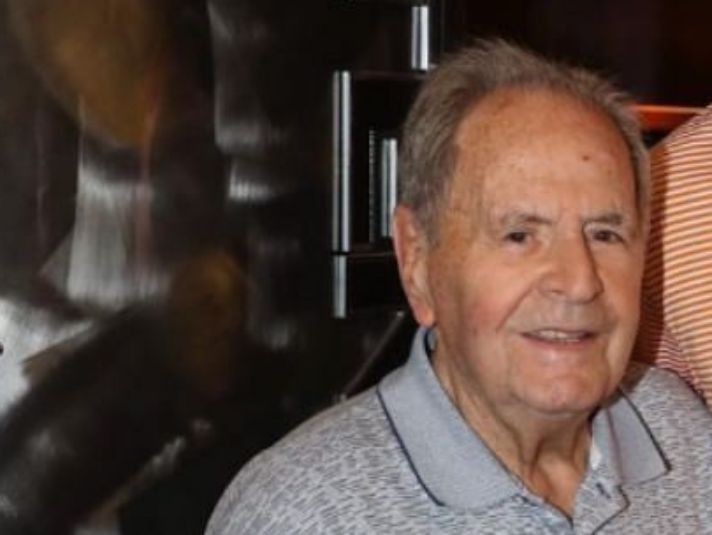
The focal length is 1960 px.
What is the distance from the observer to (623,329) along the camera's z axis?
4.95 ft

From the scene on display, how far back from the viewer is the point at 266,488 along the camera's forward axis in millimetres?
1485

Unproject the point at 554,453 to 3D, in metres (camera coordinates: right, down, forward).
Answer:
(0.16, 0.15, 1.57)

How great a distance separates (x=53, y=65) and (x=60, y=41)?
23 millimetres

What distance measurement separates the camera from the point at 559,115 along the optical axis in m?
1.51

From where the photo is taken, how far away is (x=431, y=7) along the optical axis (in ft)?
6.91

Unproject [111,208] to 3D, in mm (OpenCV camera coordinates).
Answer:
(-222, -55, 1835)

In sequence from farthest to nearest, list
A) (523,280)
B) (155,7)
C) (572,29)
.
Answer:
(572,29) → (155,7) → (523,280)

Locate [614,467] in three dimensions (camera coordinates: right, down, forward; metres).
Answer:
(0.21, 0.16, 1.57)

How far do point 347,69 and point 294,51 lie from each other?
0.08 meters

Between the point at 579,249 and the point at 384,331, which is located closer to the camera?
the point at 579,249

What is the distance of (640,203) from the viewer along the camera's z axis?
5.08 feet

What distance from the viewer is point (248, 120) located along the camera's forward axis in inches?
75.3

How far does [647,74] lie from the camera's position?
14.4ft

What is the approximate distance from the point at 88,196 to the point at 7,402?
195 millimetres

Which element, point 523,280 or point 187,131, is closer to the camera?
point 523,280

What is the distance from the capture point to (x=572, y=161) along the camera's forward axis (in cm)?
149

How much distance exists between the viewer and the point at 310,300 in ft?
6.57

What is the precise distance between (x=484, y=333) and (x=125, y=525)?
1.77 feet

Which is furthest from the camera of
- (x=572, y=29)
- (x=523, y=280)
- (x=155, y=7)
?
(x=572, y=29)

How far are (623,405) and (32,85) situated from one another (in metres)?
0.59

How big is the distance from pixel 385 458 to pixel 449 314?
0.12 meters

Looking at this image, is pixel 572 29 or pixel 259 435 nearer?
pixel 259 435
